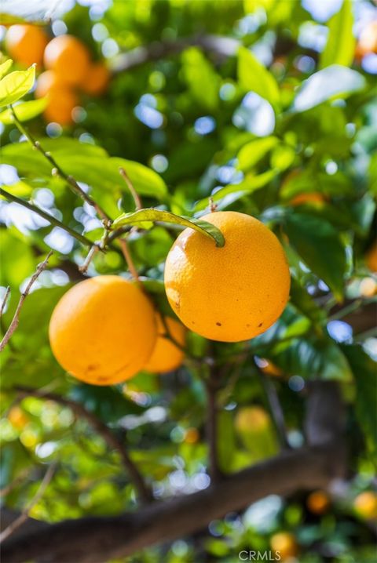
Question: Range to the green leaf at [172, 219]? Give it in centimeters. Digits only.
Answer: 48.9

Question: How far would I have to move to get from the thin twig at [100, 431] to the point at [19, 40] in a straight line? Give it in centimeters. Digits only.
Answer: 57.6

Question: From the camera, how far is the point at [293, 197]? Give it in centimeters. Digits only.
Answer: 83.3

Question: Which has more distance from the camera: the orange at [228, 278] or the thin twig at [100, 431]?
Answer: thin twig

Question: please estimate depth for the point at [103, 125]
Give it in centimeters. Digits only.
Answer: 121.8

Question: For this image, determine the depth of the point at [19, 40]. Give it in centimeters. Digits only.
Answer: 117.2

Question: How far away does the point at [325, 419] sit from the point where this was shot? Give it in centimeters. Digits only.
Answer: 122.1

